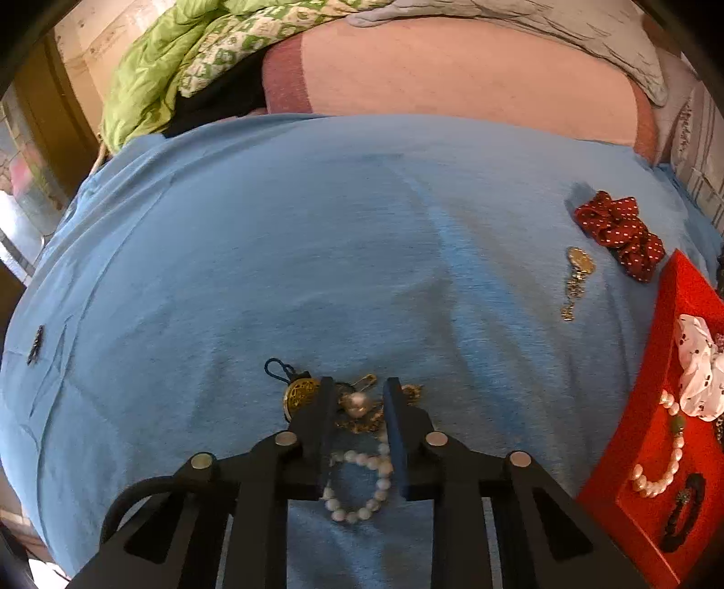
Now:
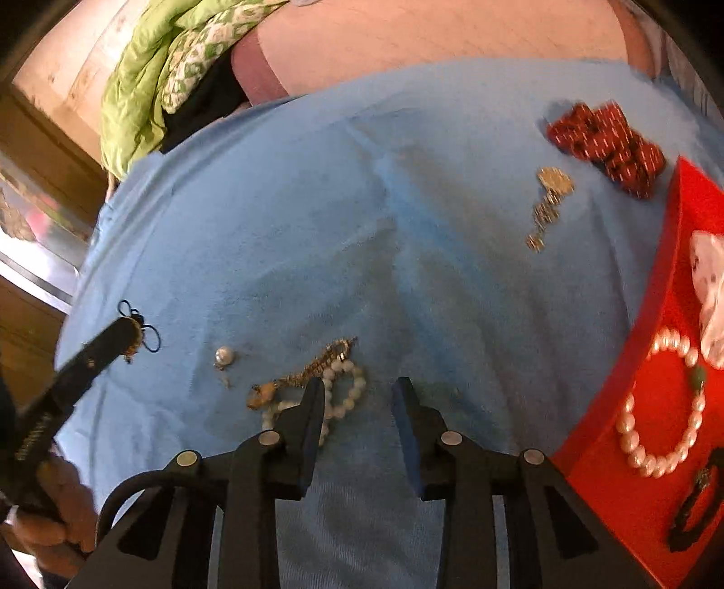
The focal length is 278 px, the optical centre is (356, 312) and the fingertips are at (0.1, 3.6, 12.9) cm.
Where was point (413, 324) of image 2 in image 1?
[474, 380]
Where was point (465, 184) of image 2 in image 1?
[509, 250]
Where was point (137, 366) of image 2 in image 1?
[110, 375]
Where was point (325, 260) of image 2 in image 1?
[374, 300]
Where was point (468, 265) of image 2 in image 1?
[520, 328]
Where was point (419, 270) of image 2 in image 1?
[478, 327]
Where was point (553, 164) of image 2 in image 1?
[579, 245]
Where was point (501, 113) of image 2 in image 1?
[535, 187]
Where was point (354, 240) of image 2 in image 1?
[407, 286]
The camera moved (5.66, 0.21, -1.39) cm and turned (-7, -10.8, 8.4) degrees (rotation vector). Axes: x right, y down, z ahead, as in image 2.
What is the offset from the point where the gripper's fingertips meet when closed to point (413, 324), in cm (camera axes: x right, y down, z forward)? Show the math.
Match in image 1: (474, 380)
Lens distortion: too large to triangulate
Depth by eye ~ 12.7 cm
Right of the camera = (x - centre x) * depth / focal length = (413 - 356) * 12.7 / 278 = 2.6 cm
Down from the camera = (y - centre y) * depth / focal length = (324 - 312) * 12.7 / 278 = 0.5 cm
From the fingertips = (right, down, depth) - fingertips = (2.6, 0.5, 12.7) - (0.1, 3.6, 12.9) = (2.5, -3.1, -0.2) cm
Would the fingertips close on that exact spot? no
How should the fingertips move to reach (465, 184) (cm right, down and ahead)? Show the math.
Match in image 1: (509, 250)
Lens distortion: too large to triangulate
Depth by eye ~ 14.8 cm
Right of the camera ~ 6.6 cm
Down from the camera ~ -7.8 cm
From the fingertips = (right, down, depth) - fingertips = (6.6, -7.8, 14.8) - (0.1, 3.6, 12.9) = (6.5, -11.4, 1.9) cm
Would the fingertips close on that exact spot? no
